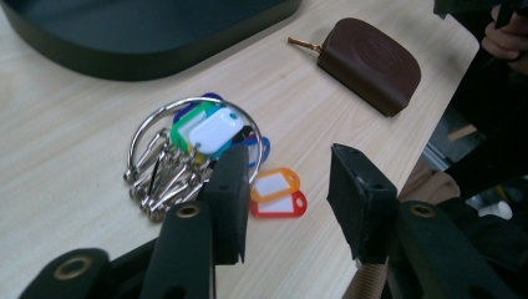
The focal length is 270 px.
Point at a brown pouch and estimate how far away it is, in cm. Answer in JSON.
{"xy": [364, 59], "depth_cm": 26.6}
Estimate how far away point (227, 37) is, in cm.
22.9
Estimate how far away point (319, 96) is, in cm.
25.9
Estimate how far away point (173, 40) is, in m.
0.226
